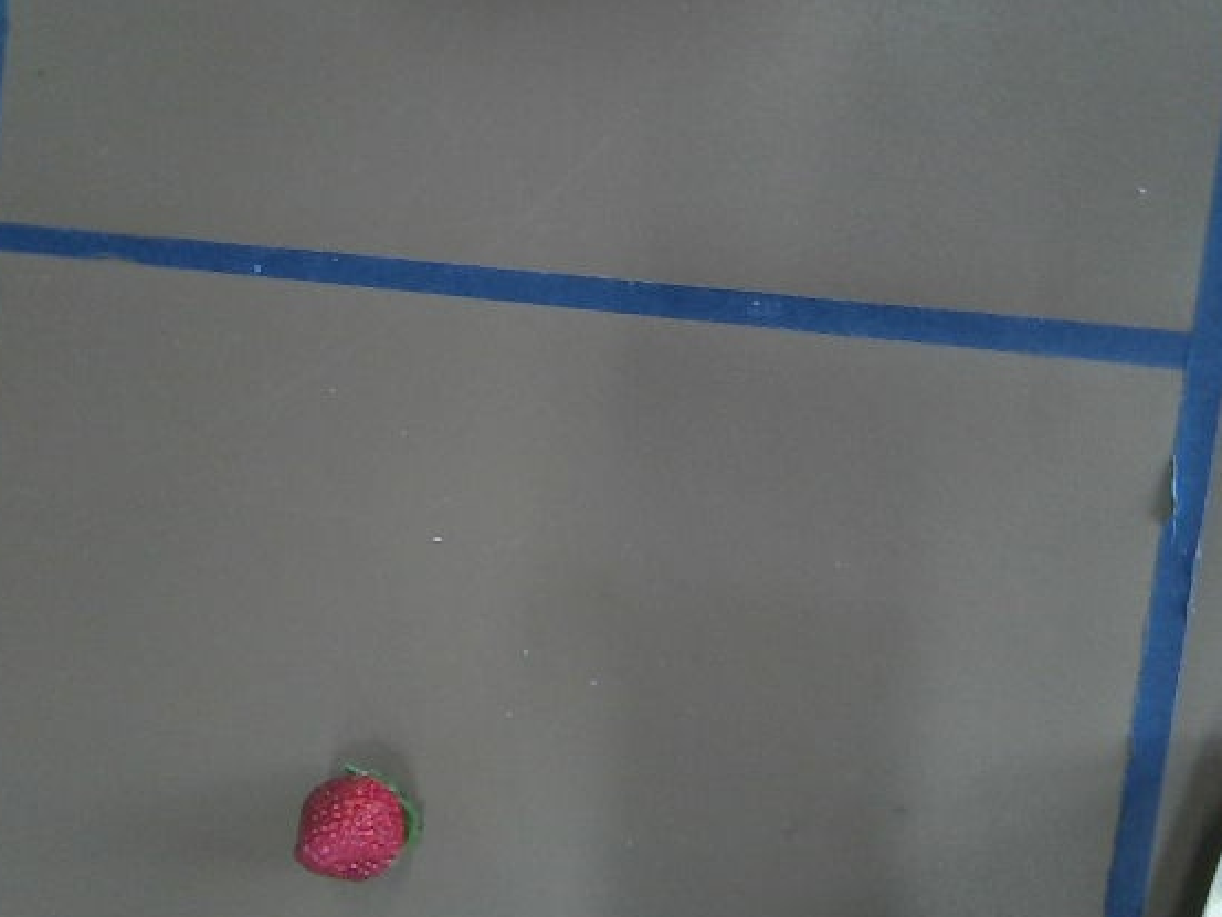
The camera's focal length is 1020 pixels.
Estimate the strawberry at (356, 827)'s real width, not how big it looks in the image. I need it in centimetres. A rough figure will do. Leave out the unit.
3

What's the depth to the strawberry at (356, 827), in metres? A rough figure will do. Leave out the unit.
0.30

